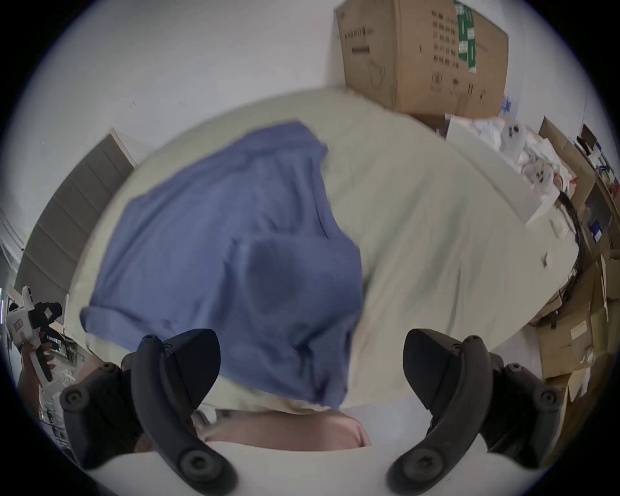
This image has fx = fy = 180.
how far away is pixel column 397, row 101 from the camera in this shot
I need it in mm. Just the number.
399
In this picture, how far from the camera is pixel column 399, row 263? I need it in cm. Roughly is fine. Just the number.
18
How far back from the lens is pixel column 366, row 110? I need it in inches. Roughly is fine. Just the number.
17
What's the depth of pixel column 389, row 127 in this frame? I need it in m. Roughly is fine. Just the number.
0.36
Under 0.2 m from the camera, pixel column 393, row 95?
No
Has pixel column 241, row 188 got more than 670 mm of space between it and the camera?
No
